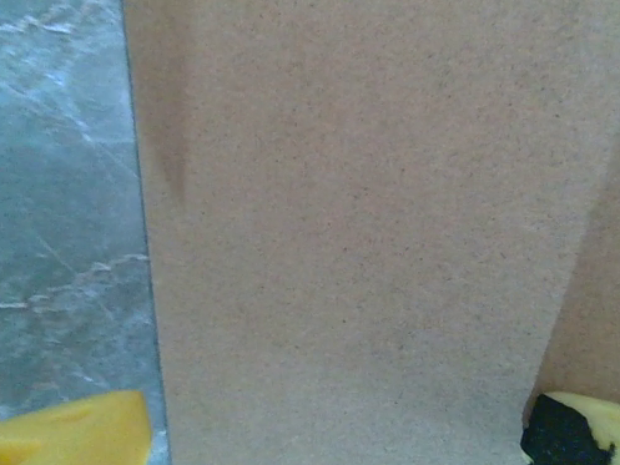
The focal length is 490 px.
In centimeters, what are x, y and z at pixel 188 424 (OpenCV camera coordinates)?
(-2.9, 4.7, 12.1)

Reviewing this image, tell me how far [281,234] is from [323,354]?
0.098 feet

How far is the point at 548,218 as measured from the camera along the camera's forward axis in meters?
0.10

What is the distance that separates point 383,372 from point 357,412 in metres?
0.01

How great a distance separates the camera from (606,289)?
0.10 m

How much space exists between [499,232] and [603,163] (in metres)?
0.03

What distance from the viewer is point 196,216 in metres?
0.11

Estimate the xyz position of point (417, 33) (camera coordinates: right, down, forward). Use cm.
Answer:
(2.2, -4.1, 10.0)

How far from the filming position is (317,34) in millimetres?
103

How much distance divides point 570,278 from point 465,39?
0.06 m

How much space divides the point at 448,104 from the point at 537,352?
5.8cm

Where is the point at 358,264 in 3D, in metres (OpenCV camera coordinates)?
(0.011, 0.007, 0.109)

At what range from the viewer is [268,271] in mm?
113

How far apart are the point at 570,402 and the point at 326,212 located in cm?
6.0

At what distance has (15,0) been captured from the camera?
0.10 m

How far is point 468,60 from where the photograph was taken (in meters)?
0.10

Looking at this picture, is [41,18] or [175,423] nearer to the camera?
[41,18]

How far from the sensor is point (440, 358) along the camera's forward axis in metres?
0.11

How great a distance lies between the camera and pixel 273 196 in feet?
0.36
